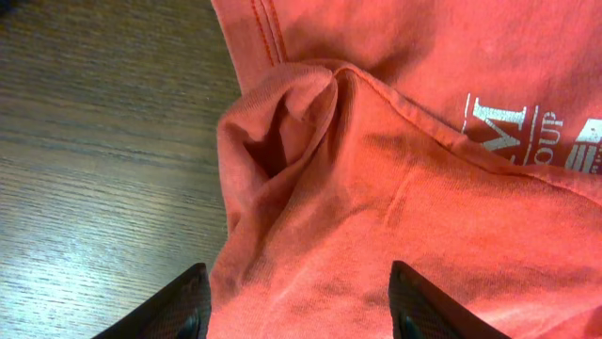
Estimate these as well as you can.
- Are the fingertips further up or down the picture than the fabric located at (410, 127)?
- Down.
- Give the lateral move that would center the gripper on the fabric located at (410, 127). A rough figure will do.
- Right: 2 in.
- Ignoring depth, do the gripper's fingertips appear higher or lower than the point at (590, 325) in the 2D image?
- Higher.
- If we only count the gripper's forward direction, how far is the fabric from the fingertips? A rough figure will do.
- 2 in.
